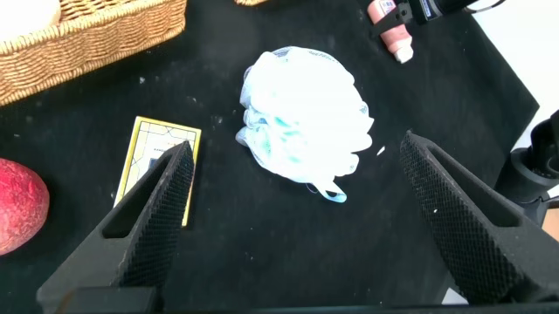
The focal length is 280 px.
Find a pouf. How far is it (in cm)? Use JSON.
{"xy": [305, 104], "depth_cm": 26.0}
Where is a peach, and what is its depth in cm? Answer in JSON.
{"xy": [17, 205], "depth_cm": 18.3}
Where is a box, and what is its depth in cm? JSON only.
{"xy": [161, 139], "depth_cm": 27.2}
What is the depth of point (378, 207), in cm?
37.2
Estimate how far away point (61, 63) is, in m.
0.25
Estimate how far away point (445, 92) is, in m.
0.51
